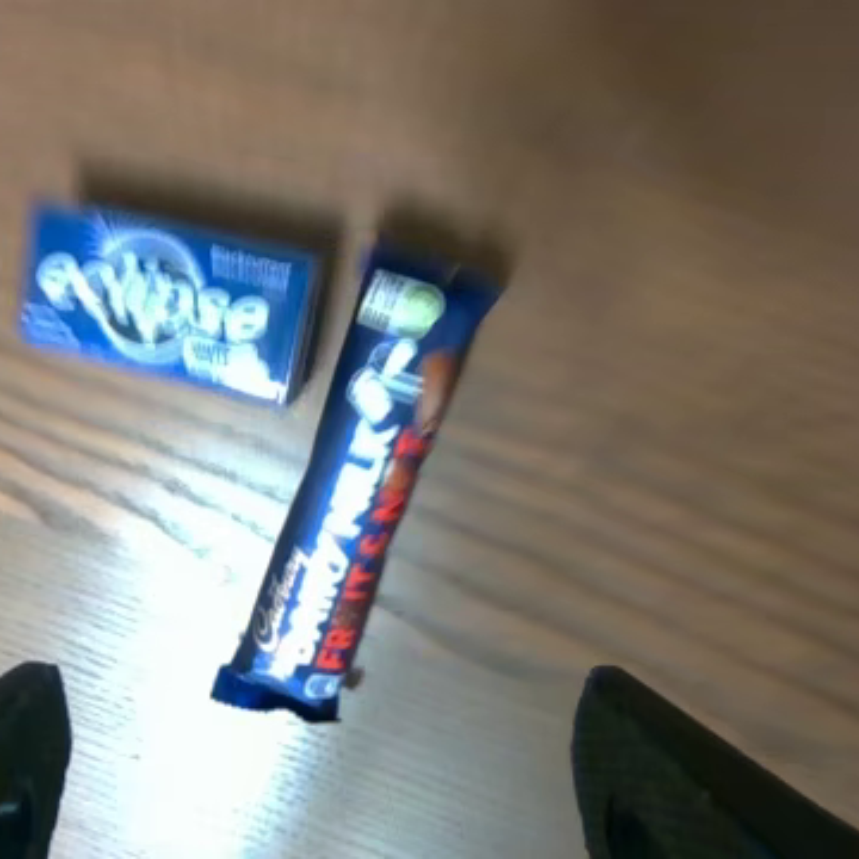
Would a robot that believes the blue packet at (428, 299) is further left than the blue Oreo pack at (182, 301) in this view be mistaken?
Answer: yes
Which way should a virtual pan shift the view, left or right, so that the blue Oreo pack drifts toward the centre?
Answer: left
